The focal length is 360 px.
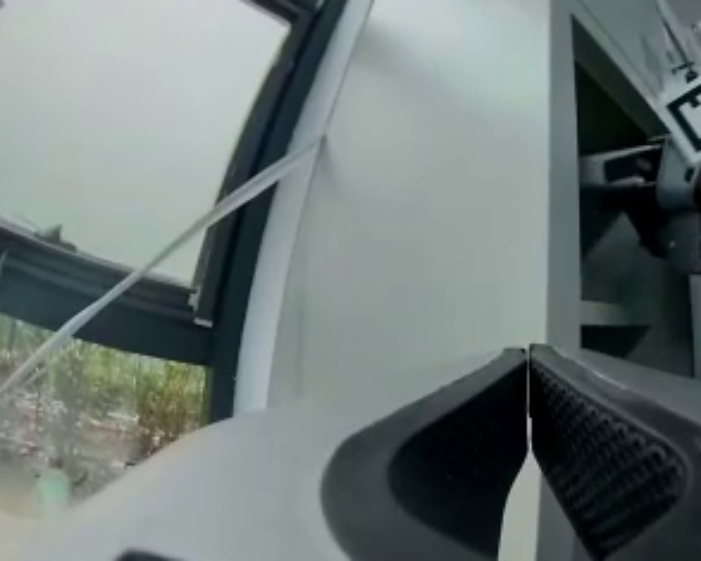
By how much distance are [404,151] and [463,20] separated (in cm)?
13.5

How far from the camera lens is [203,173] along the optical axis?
0.809 m

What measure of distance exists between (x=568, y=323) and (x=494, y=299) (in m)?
0.039

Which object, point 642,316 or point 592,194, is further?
point 642,316

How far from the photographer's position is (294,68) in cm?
80.4

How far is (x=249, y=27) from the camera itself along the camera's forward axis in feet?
2.689

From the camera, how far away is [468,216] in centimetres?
20.6

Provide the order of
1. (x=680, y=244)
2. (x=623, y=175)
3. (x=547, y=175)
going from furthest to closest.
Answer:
(x=623, y=175)
(x=680, y=244)
(x=547, y=175)

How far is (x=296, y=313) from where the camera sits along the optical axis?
462mm

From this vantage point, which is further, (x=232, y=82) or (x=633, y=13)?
(x=232, y=82)

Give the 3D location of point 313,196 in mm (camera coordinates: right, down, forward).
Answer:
(-52, -109, 503)

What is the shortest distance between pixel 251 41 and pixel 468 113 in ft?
2.732

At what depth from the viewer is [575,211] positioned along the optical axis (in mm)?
162

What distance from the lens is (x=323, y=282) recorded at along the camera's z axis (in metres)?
0.402

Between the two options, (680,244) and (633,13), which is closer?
(680,244)

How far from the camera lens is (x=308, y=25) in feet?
2.659

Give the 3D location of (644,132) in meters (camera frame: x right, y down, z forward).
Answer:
(0.317, -0.153, 0.283)

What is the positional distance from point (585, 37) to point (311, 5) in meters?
0.849

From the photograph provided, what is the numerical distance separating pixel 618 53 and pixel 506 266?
247mm

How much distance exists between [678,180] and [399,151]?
9.22 inches

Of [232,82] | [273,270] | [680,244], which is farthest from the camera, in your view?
[232,82]

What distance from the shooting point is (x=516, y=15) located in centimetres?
19.3

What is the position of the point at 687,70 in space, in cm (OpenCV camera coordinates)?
(47.0, -28.9, 30.0)
